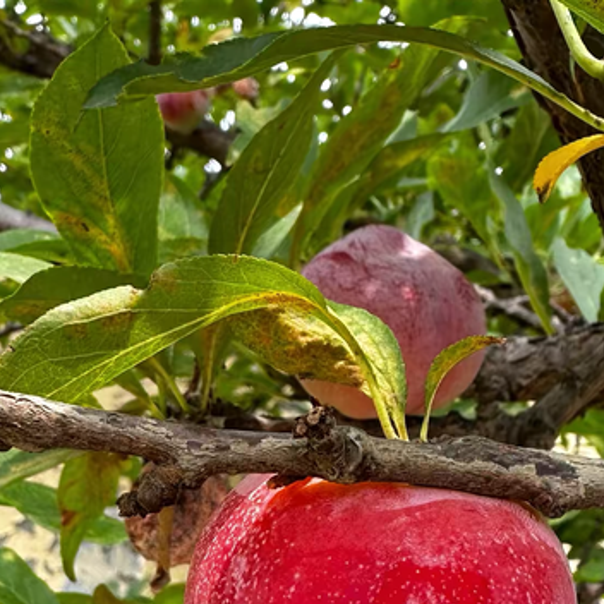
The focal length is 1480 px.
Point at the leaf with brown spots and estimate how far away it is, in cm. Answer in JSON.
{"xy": [201, 304], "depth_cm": 22.1}
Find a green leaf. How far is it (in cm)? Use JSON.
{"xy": [302, 47], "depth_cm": 24.9}
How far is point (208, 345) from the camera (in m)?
0.30
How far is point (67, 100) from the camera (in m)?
0.28
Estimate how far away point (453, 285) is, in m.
0.34
